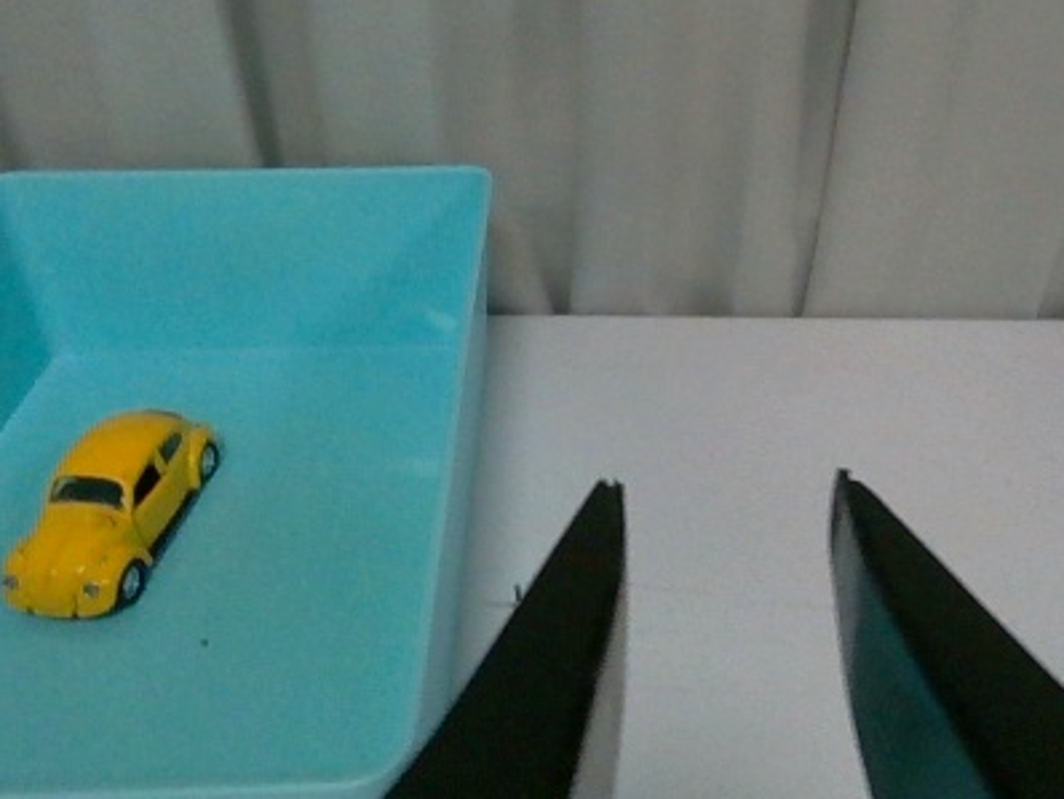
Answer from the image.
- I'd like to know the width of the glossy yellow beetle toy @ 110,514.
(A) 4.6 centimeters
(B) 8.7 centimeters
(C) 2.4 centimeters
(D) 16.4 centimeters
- (A) 4.6 centimeters
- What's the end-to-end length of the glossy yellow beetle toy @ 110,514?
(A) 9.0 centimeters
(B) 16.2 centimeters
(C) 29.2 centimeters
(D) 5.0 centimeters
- (A) 9.0 centimeters
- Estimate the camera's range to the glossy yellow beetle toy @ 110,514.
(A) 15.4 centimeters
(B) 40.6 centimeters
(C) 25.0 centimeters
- (B) 40.6 centimeters
